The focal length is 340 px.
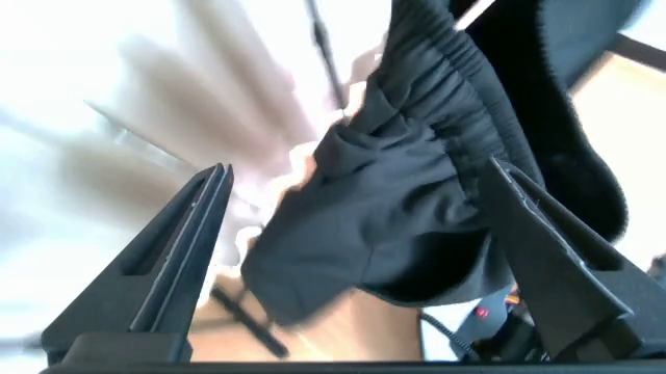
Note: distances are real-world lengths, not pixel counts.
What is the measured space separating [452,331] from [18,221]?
3.421 ft

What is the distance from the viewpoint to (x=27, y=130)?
1.970ft

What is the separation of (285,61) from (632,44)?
1.33 metres

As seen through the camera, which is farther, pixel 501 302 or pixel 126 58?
pixel 501 302

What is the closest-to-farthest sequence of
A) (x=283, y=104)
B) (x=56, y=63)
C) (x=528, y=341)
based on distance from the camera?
(x=56, y=63)
(x=528, y=341)
(x=283, y=104)

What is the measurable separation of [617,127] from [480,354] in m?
1.00

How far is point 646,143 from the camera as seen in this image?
3.969ft

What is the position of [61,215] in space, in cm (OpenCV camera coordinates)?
(-56.9, 6.1, 72.9)

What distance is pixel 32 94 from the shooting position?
0.58m

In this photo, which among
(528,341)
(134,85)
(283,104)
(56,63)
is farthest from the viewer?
(283,104)

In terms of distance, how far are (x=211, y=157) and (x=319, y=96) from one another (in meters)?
0.52

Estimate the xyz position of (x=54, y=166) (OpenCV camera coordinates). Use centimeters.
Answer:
(-53.7, -4.0, 67.1)

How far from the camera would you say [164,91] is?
812 mm

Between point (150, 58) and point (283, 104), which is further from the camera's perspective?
point (283, 104)

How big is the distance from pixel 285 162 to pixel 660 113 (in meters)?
1.41

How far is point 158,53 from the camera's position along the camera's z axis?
73.4cm

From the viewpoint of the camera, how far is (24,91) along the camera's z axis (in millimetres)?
568

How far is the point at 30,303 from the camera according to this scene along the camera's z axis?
777mm

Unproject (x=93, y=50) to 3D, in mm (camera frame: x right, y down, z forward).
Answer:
(-439, -256, 637)

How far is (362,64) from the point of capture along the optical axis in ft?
4.89

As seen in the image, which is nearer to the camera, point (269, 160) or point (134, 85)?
point (134, 85)

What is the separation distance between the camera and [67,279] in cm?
82.1

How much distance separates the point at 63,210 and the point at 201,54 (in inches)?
18.25
